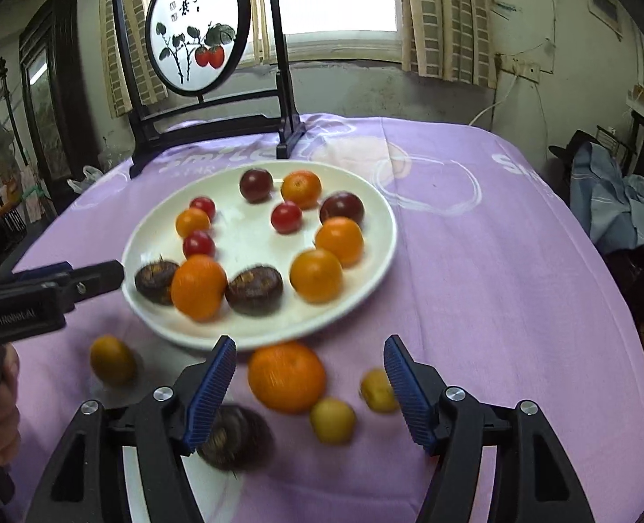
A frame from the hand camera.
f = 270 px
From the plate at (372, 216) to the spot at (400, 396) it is 18.5 cm.
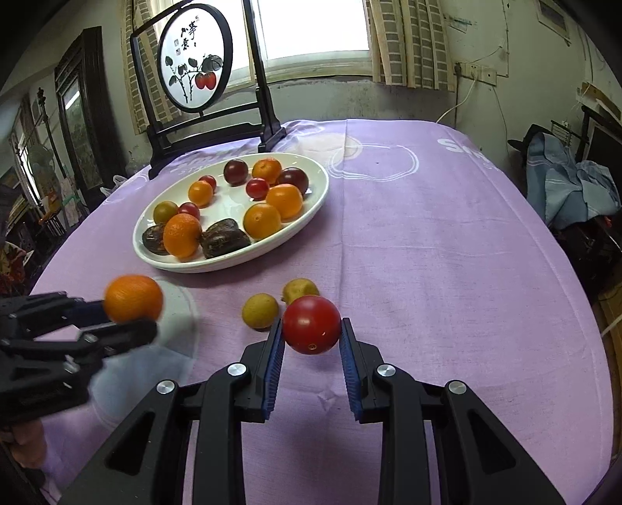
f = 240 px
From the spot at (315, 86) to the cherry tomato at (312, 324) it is 112.0 cm.
